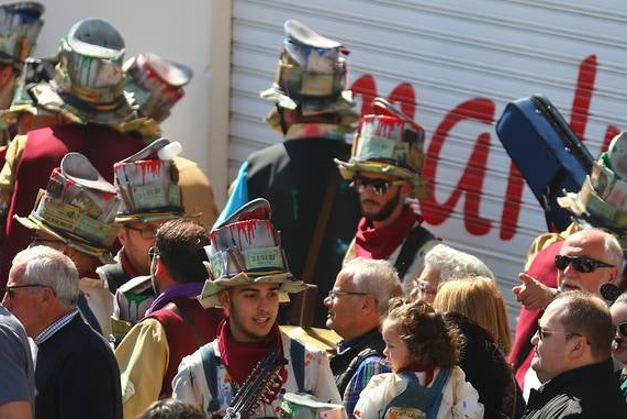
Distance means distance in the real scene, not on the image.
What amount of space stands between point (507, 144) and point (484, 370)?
17.5ft

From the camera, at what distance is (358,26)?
23.5m

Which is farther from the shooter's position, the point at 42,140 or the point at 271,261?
the point at 42,140

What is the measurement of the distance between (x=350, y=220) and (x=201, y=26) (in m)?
6.65

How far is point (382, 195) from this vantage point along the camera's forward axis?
17210 mm

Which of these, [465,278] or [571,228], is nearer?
[465,278]

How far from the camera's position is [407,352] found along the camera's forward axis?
12902 millimetres

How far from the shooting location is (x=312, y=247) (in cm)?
1845

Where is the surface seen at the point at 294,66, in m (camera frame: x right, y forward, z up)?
(-0.08, 19.02, 0.64)

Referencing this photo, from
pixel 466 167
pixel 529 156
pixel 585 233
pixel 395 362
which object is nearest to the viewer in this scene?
pixel 395 362

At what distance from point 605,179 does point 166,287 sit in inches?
95.0

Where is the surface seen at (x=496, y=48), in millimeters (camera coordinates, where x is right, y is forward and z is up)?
(951, 21964, 831)

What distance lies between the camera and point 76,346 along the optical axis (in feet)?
43.9

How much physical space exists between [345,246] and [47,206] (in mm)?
2013

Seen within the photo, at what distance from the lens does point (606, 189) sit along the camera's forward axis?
16.8m

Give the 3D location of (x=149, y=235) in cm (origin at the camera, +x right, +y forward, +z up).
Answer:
(-65, 1687, -11)

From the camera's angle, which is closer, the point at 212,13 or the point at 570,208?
the point at 570,208

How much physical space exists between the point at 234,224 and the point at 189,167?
20.3 ft

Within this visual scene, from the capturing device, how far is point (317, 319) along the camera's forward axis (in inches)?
737

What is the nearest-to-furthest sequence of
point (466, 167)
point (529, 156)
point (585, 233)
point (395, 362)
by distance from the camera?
point (395, 362), point (585, 233), point (529, 156), point (466, 167)

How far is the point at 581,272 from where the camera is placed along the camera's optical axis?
51.1 feet

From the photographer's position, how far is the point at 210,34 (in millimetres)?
24865

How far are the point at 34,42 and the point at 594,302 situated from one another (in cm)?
967
